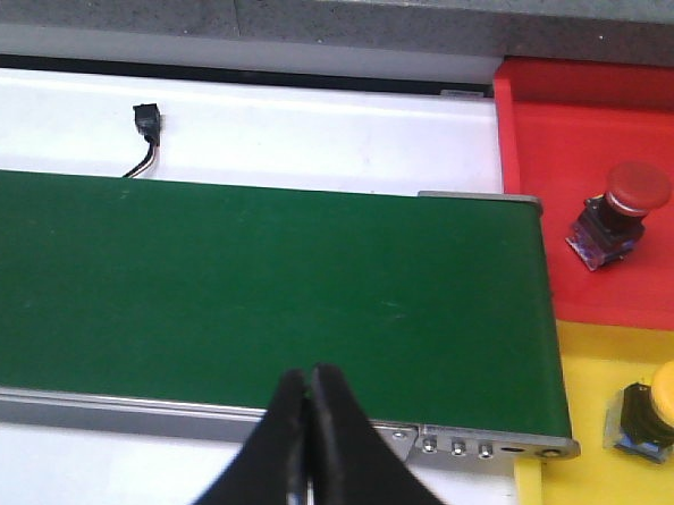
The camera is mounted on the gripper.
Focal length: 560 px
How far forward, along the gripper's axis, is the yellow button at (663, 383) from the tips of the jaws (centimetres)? 15.0 centimetres or so.
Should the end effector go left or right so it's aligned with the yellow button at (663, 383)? The yellow button at (663, 383)? right.
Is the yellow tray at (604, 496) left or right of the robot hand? Right!
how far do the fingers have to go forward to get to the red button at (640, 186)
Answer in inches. The red button at (640, 186): 9.8 inches.
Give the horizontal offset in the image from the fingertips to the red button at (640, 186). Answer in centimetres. Just about 20.2 centimetres right.
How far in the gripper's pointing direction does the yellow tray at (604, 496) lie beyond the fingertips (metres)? Looks like 0.160 metres.
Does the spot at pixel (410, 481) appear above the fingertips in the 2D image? No.
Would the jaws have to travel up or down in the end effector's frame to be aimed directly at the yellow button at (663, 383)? It's down in the gripper's frame.
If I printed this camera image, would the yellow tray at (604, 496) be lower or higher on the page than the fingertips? The yellow tray at (604, 496) is lower in the camera image.
